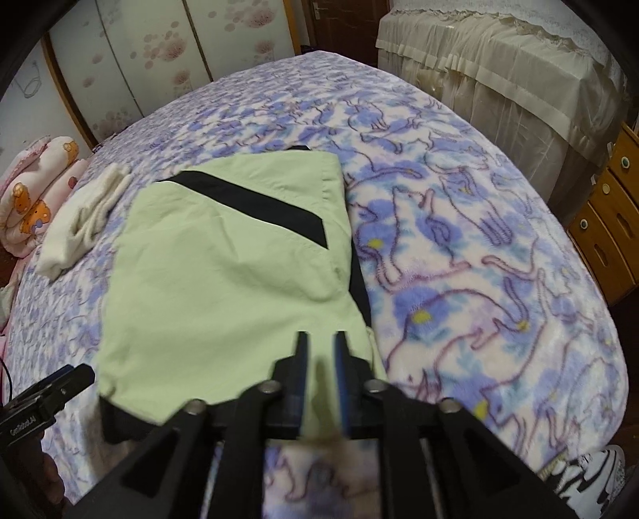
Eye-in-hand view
- point column 423, row 138 depth estimate: 29.6 centimeters
- estimated depth of the green garment near column 224, row 279: 19.2 centimeters
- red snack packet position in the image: Can't see any red snack packet
- cat-print blanket pixel: column 479, row 279
- closest between point column 461, row 123 and point column 216, row 93: Point column 461, row 123
